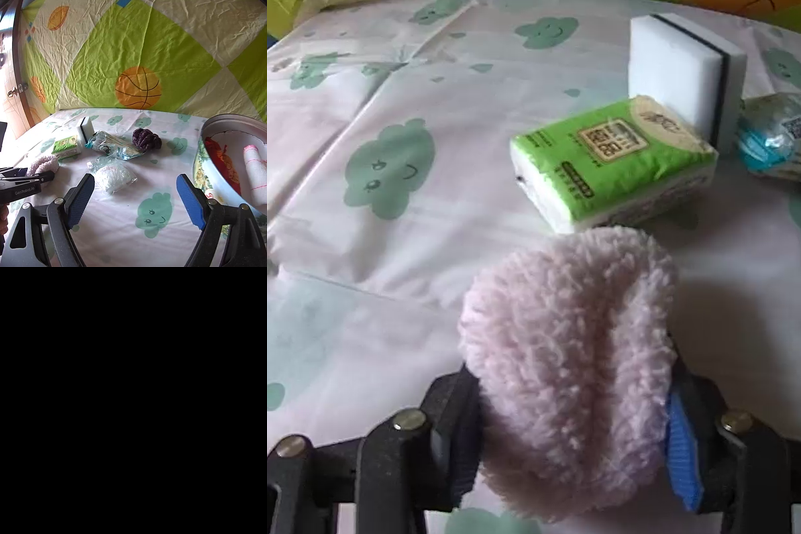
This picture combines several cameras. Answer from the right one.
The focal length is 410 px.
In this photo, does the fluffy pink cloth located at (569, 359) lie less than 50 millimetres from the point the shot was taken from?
no
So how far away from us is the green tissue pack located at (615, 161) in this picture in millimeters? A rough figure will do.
approx. 140 millimetres
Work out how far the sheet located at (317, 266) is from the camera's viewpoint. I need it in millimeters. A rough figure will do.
approx. 153 millimetres
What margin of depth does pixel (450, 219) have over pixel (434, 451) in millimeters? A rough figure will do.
approx. 89 millimetres
